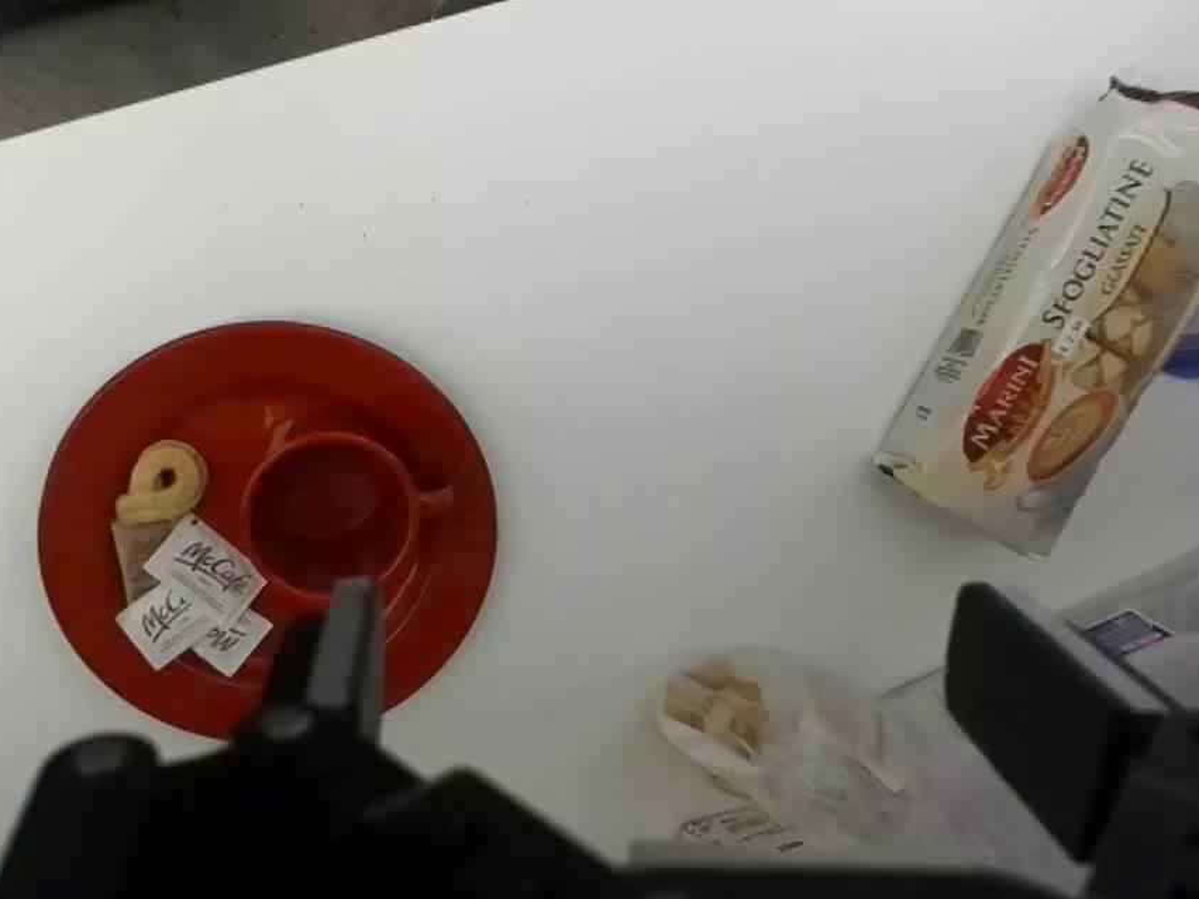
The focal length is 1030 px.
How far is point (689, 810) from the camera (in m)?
0.73
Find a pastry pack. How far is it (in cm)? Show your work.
Location: (1085, 319)
Edge pixels: (990, 247), (1171, 351)
Size in pixels = sqrt((1171 - 990)**2 + (351 - 247)**2) = 209 px
Actual size ~ 11.7 cm
Distance = focal length * actual size / size in pixels = 1030 * 11.7 / 209 = 57.7 cm
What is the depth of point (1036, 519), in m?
0.62
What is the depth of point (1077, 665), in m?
0.13
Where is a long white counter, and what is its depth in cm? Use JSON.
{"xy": [606, 324], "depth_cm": 60.7}
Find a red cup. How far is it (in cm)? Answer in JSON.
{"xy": [333, 510], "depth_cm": 59.2}
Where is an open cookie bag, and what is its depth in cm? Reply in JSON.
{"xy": [717, 706], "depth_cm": 66.9}
